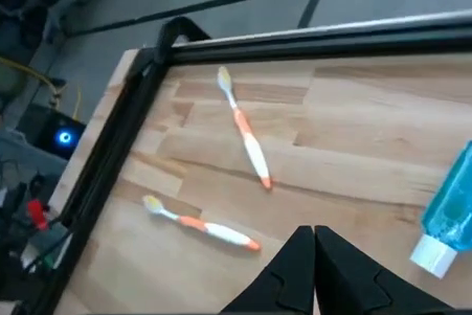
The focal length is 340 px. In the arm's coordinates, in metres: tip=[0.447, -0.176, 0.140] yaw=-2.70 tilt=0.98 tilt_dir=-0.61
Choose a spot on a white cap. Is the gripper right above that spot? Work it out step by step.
White cap: pixel (432, 255)
Going straight down, the gripper lands at: (438, 294)
Gap right in the image ≈ 0.006 m
Gap up in the image ≈ 0.019 m
Image right, in the arm's axes = (cos(yaw), sin(yaw)) = (cos(-2.70), sin(-2.70)) = (-0.904, -0.427)
Image up, in the arm's axes = (-sin(yaw), cos(yaw)) = (0.427, -0.904)
Move = gap right * image right + gap up * image up = 0.006 * (-0.904, -0.427) + 0.019 * (0.427, -0.904) = (0.003, -0.020) m
Goal = tip + move = (0.447, -0.176) + (0.003, -0.020) = (0.450, -0.196) m
Distance to move = sqrt(0.003^2 + (-0.020)^2) = 0.02022 m
Lined up (within 0.02 m)? 0.02022 >= 0.02, so no
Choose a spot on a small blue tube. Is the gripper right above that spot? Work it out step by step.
Small blue tube: pixel (461, 210)
Going straight down, the gripper lands at: (438, 294)
Gap right in the image ≈ 0.027 m
Gap up in the image ≈ 0.044 m
Image right, in the arm's axes = (cos(yaw), sin(yaw)) = (cos(-2.70), sin(-2.70)) = (-0.904, -0.427)
Image up, in the arm's axes = (-sin(yaw), cos(yaw)) = (0.427, -0.904)
Move = gap right * image right + gap up * image up = 0.027 * (-0.904, -0.427) + 0.044 * (0.427, -0.904) = (-0.006, -0.051) m
Goal = tip + move = (0.447, -0.176) + (-0.006, -0.051) = (0.441, -0.227) m
Distance to move = sqrt((-0.006)^2 + (-0.051)^2) = 0.051 m
Lined up (within 0.02 m)? 0.051 >= 0.02, so no
